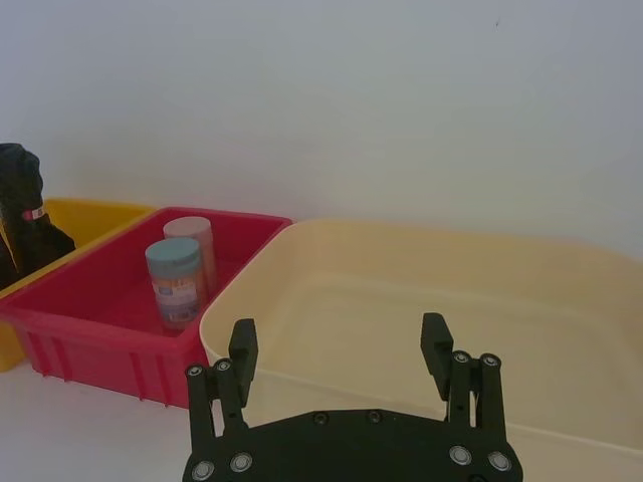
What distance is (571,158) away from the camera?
37.5 centimetres

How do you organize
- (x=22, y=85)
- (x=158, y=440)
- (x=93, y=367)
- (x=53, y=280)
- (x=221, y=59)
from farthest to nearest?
(x=22, y=85), (x=221, y=59), (x=53, y=280), (x=93, y=367), (x=158, y=440)

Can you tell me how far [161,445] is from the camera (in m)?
0.28

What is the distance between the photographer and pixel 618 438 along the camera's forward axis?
28.2 centimetres

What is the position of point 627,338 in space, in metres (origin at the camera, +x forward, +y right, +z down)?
(0.346, 0.269, 0.087)

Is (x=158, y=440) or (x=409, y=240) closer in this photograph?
(x=158, y=440)

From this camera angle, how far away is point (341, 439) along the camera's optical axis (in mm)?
105

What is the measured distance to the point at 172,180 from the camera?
1.672 ft

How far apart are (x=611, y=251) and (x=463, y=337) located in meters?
0.16

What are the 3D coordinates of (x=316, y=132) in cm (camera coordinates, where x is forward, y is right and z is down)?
(43.1, -0.7, -11.9)

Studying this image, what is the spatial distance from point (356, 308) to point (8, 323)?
31.0 centimetres

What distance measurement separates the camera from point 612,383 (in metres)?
0.32

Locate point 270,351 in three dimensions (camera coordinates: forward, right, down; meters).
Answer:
(0.371, -0.049, 0.104)

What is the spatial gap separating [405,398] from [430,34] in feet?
1.06

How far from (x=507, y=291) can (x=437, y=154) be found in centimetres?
16.2

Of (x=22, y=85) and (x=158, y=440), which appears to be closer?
(x=158, y=440)

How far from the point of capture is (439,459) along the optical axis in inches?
3.89

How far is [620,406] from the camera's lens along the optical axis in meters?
0.30

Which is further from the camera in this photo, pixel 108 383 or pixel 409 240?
pixel 409 240

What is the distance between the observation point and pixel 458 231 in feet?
1.34

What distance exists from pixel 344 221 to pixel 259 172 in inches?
4.63

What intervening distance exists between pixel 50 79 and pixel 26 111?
2.69 inches

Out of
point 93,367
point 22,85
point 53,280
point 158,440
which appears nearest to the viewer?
point 158,440
